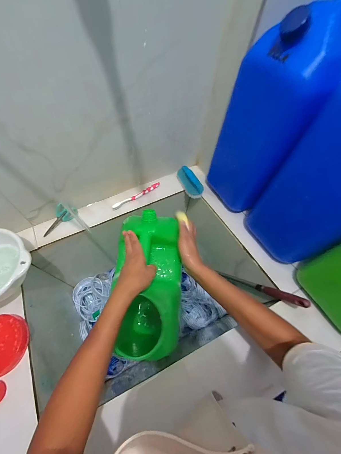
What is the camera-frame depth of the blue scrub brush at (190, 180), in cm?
65.5
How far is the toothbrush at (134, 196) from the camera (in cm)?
64.5
